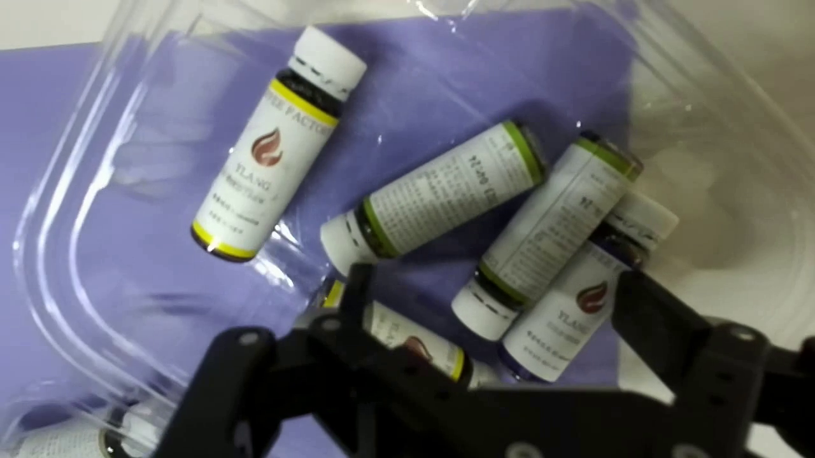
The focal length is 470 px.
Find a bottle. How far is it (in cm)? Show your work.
Location: (295, 116)
Edges: (215, 255), (338, 43)
Apparent size = √((338 − 215)² + (255 − 43)²) = 245 px
True size ≈ 8.2 cm
Distance from the camera = focal length × true size ÷ apparent size = 470 × 8.2 ÷ 245 = 15.7 cm
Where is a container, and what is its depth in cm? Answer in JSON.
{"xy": [601, 65], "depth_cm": 16.5}
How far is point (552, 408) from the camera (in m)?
0.091
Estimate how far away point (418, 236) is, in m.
0.161
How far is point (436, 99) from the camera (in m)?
0.169
